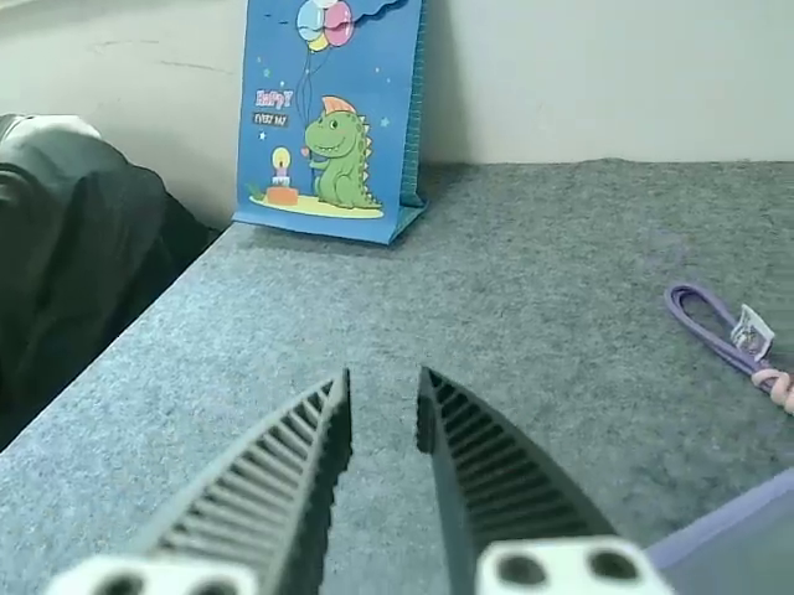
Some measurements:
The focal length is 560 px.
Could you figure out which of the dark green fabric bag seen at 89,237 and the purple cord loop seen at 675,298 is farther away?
The dark green fabric bag.
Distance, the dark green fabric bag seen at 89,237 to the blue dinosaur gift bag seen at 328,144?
Roughly 28.5 cm.
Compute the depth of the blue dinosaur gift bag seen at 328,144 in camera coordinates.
Roughly 51.3 cm.
